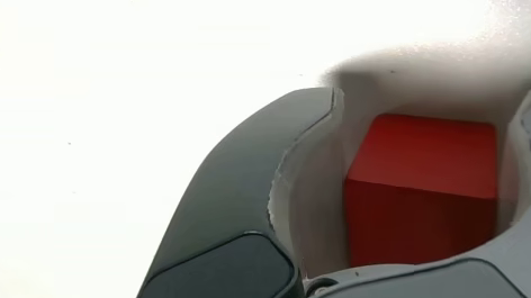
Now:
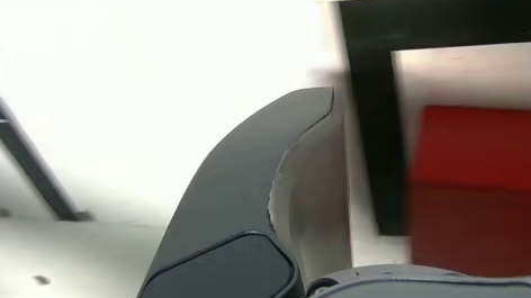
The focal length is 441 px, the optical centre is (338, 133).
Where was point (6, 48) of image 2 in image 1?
out of view
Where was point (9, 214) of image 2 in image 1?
out of view
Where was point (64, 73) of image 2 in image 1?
out of view
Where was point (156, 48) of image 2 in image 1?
out of view
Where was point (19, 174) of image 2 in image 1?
out of view
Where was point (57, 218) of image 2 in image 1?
out of view
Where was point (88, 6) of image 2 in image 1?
out of view
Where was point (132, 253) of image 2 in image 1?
out of view
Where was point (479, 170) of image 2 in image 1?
moved
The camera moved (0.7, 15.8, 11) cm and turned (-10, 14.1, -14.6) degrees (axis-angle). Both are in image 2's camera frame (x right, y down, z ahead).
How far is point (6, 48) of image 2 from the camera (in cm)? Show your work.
In image 1: out of view, so can't triangulate
Estimated depth ≈ 18.5 cm
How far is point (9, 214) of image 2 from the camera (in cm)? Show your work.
In image 1: out of view, so can't triangulate
Estimated depth ≈ 26.2 cm
